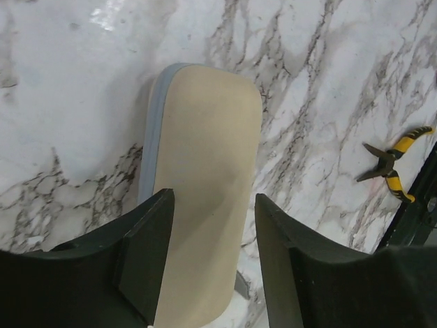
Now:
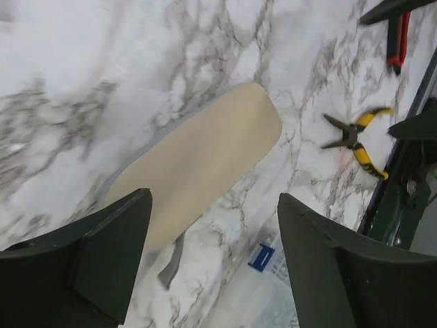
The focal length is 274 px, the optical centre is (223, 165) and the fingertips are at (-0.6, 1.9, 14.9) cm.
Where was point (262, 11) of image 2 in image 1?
[317, 27]
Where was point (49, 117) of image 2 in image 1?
[70, 199]
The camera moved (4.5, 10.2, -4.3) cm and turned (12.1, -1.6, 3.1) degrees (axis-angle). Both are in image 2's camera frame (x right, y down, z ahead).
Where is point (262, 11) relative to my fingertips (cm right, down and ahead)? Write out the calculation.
In image 1: (317, 27)
Lens distortion: small
Without the rotation = (317, 27) rotated by (-12.1, 1.6, -3.1) degrees = (312, 88)
Shift in y = 88 - 11 = 77 px
Pixels from centre = 88 - 165 = -77 px
Depth = (focal length × move down - pixels from centre × move ahead) / shift = (274 × 10.2 - (-77) × (-4.3)) / 77 = (2794.8 - 331.1) / 77 = 2463.7 / 77 = 32.0 cm
Right of the camera ≈ 4.5 cm
Down from the camera ≈ -18.3 cm
Offset = (right, down, depth) - fingertips = (4.5, -18.3, 32.0) - (-0.6, 1.9, 14.9) = (5.1, -20.2, 17.1) cm
If I closed now, would that point be between the fingertips? no
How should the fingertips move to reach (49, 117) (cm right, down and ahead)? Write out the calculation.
In image 1: (70, 199)
Lens distortion: small
Without the rotation = (70, 199) rotated by (-12.1, 1.6, -3.1) degrees = (76, 268)
Shift in y = 268 - 117 = 151 px
Pixels from centre = 268 - 165 = 103 px
Depth = (focal length × move down - pixels from centre × move ahead) / shift = (274 × 10.2 - 103 × (-4.3)) / 151 = (2794.8 - (-442.9)) / 151 = 3237.7 / 151 = 21.4 cm
Right of the camera ≈ -13.8 cm
Down from the camera ≈ -3.8 cm
Offset = (right, down, depth) - fingertips = (-13.8, -3.8, 21.4) - (-0.6, 1.9, 14.9) = (-13.2, -5.7, 6.5) cm
If I closed now, would that point be between the fingertips? no
